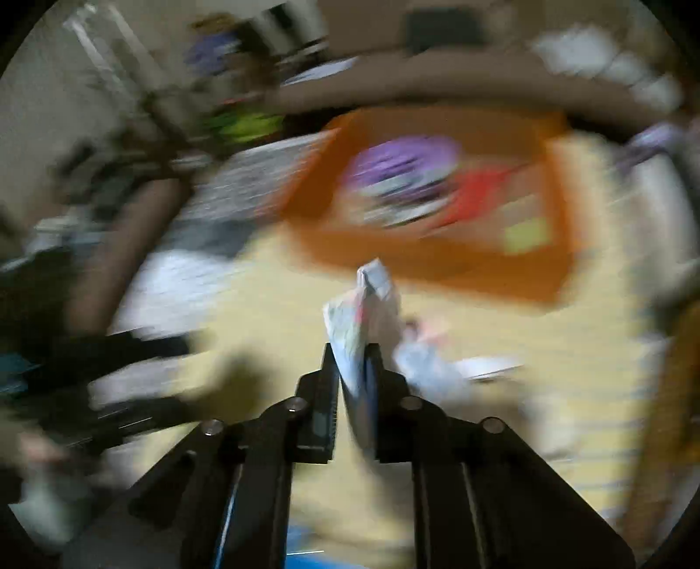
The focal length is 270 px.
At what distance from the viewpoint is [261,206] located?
0.47 metres

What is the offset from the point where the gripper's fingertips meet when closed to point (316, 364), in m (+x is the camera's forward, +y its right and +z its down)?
(0.141, -0.033, 0.049)

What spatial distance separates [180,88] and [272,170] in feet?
5.58

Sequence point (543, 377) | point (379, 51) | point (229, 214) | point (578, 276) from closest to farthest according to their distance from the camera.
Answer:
point (543, 377) < point (578, 276) < point (229, 214) < point (379, 51)

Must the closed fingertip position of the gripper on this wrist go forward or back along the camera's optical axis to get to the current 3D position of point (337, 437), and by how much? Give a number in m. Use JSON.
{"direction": "forward", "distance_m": 0.093}

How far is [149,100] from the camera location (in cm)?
87.6

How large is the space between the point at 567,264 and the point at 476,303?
10.6 cm

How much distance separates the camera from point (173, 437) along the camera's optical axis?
26.8 cm

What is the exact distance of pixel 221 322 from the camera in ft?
1.14

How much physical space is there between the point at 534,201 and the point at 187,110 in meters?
1.63

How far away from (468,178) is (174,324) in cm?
51.2

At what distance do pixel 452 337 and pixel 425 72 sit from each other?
3.018ft

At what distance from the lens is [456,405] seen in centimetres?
19.9

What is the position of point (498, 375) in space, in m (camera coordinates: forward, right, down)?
(0.205, 0.135, 0.083)

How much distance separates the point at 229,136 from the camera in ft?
4.30

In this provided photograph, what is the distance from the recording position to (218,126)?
1434 mm

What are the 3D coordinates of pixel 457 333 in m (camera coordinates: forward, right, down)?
(0.240, 0.105, 0.049)

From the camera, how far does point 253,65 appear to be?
1334mm

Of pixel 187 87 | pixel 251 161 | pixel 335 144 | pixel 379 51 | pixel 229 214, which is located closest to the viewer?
pixel 335 144

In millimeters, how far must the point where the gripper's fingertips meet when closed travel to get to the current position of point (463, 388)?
136

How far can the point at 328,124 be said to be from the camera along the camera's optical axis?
104.8 cm

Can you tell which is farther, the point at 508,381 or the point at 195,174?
the point at 195,174

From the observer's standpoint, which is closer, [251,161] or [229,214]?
[229,214]

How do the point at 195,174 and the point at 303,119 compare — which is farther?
the point at 195,174

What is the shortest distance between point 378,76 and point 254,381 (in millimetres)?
1034

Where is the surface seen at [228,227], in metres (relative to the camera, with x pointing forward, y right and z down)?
(0.470, -0.225, -0.104)

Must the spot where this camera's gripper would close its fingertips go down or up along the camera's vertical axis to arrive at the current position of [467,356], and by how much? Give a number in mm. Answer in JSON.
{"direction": "down", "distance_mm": 32}
